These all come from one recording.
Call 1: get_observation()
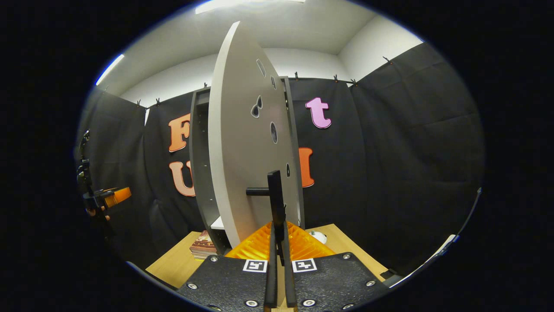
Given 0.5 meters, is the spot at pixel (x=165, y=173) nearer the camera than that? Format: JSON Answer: {"result": false}
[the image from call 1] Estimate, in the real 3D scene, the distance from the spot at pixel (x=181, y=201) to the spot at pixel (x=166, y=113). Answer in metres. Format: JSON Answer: {"result_m": 0.763}
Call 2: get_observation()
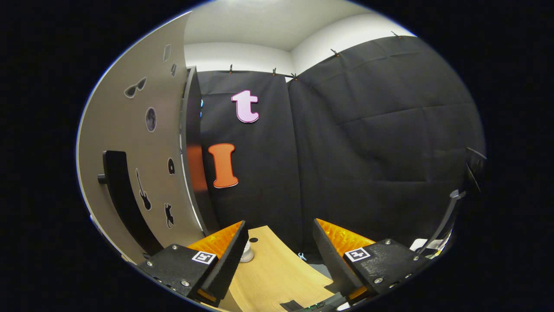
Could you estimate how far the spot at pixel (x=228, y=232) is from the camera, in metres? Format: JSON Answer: {"result_m": 0.108}
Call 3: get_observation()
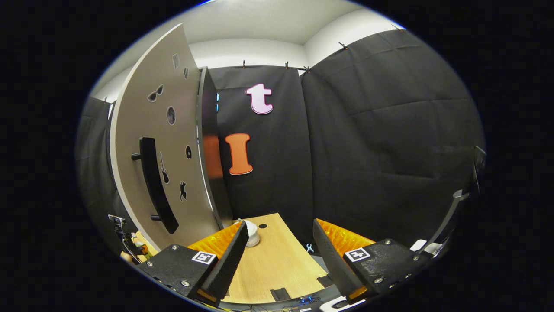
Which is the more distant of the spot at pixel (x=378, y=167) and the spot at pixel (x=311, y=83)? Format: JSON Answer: {"result": "spot at pixel (x=311, y=83)"}
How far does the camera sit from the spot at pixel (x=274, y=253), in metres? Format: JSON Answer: {"result_m": 0.493}
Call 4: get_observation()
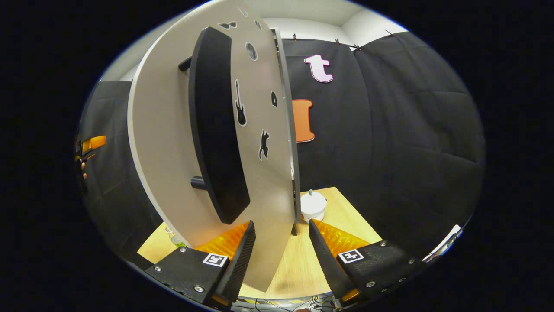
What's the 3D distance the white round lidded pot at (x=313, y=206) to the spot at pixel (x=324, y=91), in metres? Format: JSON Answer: {"result_m": 0.780}
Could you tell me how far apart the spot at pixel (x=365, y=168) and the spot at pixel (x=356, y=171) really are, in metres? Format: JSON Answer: {"result_m": 0.088}
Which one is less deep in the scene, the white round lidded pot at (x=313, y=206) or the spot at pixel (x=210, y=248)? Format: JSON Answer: {"result": "spot at pixel (x=210, y=248)"}
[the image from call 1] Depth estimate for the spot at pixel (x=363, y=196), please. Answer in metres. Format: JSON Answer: {"result_m": 0.788}
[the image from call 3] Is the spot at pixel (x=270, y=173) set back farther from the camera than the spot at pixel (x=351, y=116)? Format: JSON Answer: {"result": true}
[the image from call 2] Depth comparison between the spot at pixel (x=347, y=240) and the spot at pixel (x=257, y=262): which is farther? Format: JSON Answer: {"result": "spot at pixel (x=257, y=262)"}
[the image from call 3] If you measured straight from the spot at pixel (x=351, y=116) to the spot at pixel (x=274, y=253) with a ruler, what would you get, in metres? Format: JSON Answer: {"result_m": 0.856}
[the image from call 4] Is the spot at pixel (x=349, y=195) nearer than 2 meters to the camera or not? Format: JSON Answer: {"result": true}
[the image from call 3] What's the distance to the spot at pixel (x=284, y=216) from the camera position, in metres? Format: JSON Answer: {"result_m": 0.943}
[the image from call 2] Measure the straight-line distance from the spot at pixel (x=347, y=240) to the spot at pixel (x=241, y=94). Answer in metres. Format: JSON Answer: {"result_m": 0.937}
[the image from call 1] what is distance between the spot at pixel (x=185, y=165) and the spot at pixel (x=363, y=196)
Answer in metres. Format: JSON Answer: {"result_m": 1.213}
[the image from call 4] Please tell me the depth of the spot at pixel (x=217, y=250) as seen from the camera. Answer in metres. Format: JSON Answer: {"result_m": 0.075}
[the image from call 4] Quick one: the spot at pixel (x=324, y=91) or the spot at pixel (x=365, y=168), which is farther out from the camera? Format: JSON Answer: {"result": "spot at pixel (x=365, y=168)"}
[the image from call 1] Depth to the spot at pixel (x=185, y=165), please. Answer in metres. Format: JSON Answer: {"result_m": 0.751}
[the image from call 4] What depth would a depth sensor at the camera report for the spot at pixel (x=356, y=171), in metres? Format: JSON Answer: {"result_m": 0.894}
